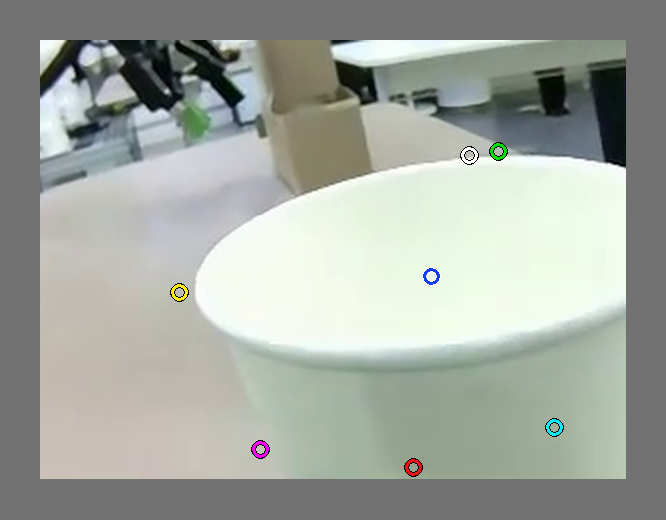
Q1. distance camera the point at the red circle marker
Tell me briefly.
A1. Its depth is about 9.6 centimeters.

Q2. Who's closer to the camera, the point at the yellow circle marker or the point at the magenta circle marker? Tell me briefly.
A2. the point at the magenta circle marker

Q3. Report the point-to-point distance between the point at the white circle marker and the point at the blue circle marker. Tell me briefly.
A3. Approximately 67.4 centimeters.

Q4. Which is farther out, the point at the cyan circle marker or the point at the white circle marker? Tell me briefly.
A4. I'd go with the point at the white circle marker.

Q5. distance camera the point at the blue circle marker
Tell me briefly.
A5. 14.0 centimeters.

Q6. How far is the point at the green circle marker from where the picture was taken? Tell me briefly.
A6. The depth is 78.5 centimeters.

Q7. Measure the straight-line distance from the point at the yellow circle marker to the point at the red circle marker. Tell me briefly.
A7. Best guess: 50.2 centimeters.

